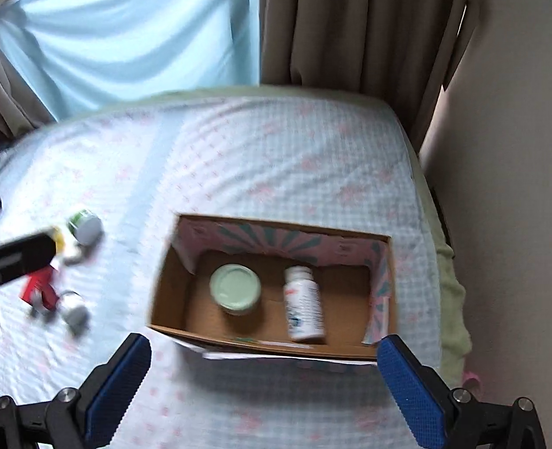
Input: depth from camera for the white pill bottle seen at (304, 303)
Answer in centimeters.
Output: The white pill bottle seen at (304, 303) sits about 36.1 cm away.
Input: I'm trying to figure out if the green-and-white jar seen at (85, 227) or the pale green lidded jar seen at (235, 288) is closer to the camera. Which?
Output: The nearer one is the pale green lidded jar.
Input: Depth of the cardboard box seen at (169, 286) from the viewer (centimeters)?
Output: Depth: 35.6 cm.
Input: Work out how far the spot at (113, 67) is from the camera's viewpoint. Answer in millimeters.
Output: Approximately 827 mm.
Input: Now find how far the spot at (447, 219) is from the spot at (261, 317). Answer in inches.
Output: I'd say 24.8 in.
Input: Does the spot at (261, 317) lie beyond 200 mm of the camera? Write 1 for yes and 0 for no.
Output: 1
